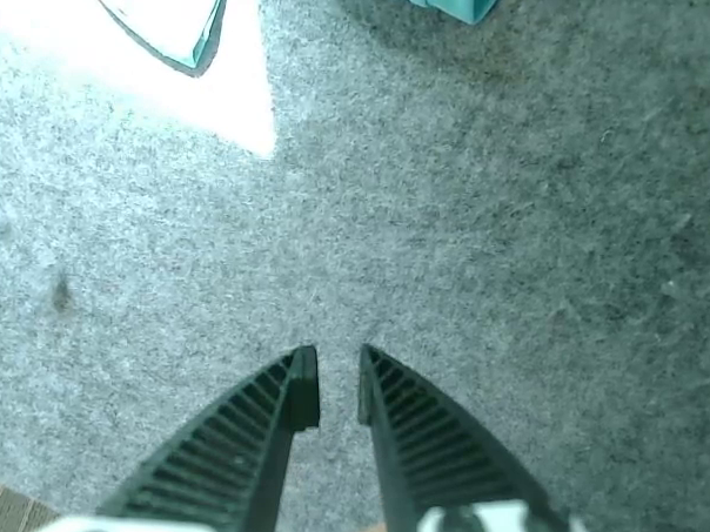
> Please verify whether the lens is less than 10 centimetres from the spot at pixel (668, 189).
no
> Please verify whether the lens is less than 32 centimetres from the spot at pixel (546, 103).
yes
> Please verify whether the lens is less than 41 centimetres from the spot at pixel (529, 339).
yes
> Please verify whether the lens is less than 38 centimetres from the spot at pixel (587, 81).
yes
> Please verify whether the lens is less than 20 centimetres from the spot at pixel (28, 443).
no
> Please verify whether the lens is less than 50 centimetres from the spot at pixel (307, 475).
yes
